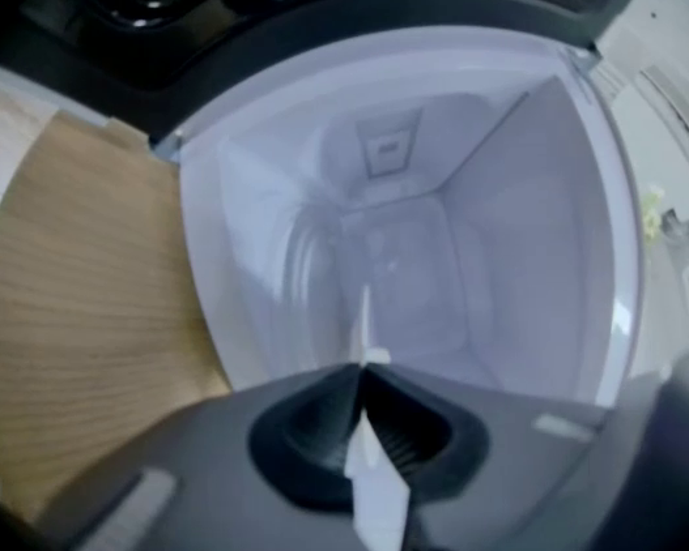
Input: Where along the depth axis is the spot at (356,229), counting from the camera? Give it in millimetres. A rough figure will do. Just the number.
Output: 317
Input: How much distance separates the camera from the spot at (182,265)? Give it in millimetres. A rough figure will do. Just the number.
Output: 89
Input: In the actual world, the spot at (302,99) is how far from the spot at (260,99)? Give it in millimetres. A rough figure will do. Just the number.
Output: 18
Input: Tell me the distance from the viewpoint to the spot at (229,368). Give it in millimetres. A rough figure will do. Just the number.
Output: 82
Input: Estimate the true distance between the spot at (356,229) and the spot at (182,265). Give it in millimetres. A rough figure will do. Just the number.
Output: 261
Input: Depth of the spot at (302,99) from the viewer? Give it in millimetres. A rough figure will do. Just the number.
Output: 64
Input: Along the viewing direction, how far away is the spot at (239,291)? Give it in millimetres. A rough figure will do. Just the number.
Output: 78
